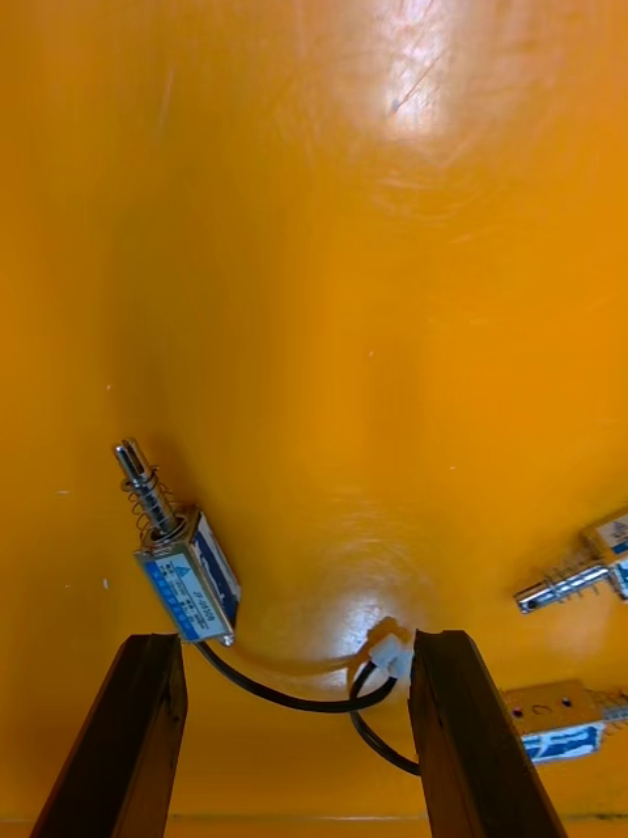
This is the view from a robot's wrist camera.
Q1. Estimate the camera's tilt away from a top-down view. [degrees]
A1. 25

